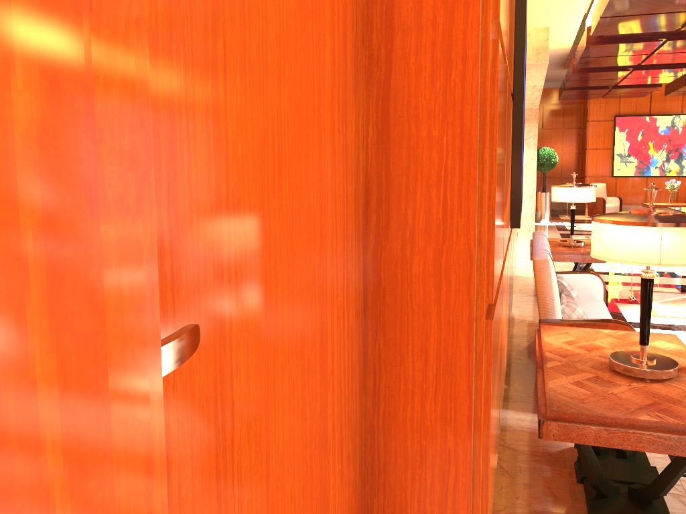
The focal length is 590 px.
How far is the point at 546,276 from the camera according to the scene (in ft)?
11.7

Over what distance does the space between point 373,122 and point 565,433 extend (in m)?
1.32

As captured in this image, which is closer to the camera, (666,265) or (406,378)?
(406,378)

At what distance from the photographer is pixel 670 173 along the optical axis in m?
16.6

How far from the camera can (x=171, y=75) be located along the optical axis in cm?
78

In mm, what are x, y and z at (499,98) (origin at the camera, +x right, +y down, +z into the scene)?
(458, -396, 1738)

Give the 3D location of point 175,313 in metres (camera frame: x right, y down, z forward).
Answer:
(-0.23, 0.11, 0.81)

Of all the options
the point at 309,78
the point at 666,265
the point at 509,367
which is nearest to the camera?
the point at 309,78

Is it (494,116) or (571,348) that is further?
(571,348)

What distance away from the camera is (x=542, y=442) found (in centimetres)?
320

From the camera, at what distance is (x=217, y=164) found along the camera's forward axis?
908 millimetres

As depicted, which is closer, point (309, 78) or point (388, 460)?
point (309, 78)

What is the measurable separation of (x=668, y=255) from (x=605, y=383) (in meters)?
0.57

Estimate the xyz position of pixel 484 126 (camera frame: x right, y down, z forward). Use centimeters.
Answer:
(39, -30, 164)

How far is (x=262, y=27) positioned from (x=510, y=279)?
3.44 m

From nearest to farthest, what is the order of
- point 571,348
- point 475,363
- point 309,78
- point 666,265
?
point 309,78, point 475,363, point 666,265, point 571,348

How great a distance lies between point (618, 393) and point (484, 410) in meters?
0.84

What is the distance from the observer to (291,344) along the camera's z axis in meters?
1.22

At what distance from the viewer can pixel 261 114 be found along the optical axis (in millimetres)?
1054

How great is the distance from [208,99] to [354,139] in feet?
2.59

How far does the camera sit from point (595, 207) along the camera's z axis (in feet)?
54.0

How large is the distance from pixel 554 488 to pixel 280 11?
253 cm

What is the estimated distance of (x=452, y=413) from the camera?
1720 mm
